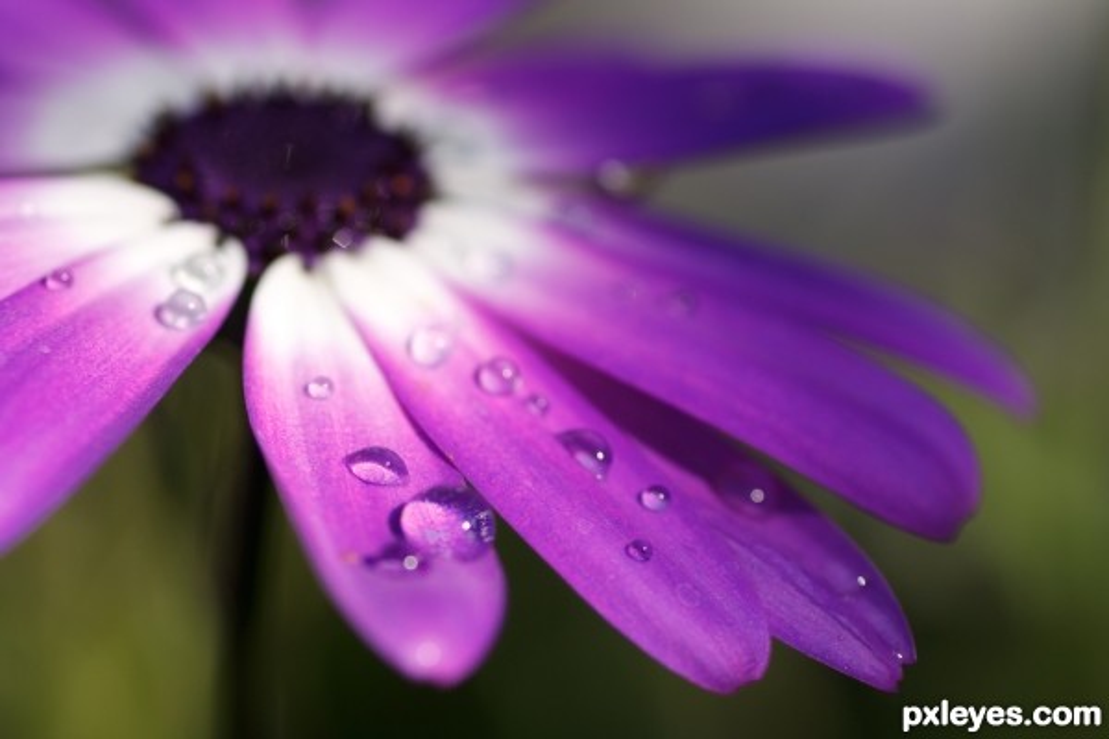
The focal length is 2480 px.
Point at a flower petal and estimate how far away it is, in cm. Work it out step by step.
Pixel: (725, 368)
Endpoints: (426, 218), (974, 490)
Size in the image = √((974 - 426)² + (490 - 218)²) = 612 px
Physical size ≈ 2.2 cm
Depth = focal length · physical size / size in the image = 2480 · 2.2 / 612 = 8.9 cm
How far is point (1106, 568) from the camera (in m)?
0.115
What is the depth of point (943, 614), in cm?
11.8
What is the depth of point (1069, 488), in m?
0.116
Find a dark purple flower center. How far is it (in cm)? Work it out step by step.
Pixel: (287, 170)
Endpoints: (135, 156), (431, 189)
Size in the image = √((431 - 135)² + (189 - 156)²) = 298 px
Physical size ≈ 1.2 cm
Depth = focal length · physical size / size in the image = 2480 · 1.2 / 298 = 10.0 cm
